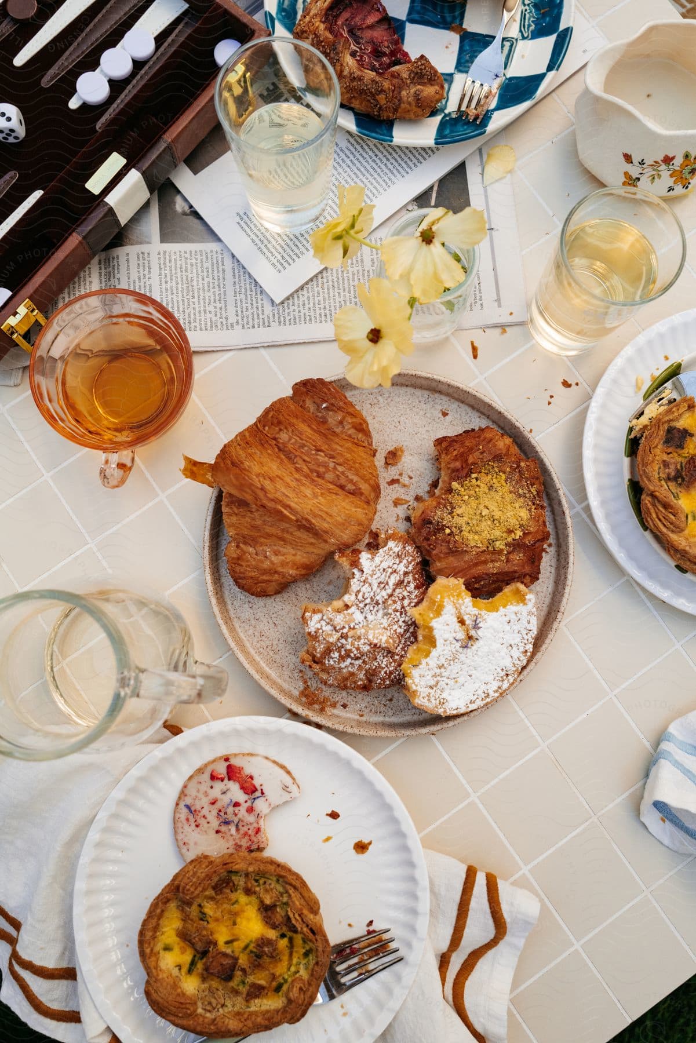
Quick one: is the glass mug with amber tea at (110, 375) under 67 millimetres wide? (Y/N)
N.
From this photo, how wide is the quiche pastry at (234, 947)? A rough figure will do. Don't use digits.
One hundred twelve millimetres.
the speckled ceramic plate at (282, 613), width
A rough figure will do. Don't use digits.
Two hundred forty-one millimetres.
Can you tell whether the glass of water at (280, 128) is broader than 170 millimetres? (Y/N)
N.
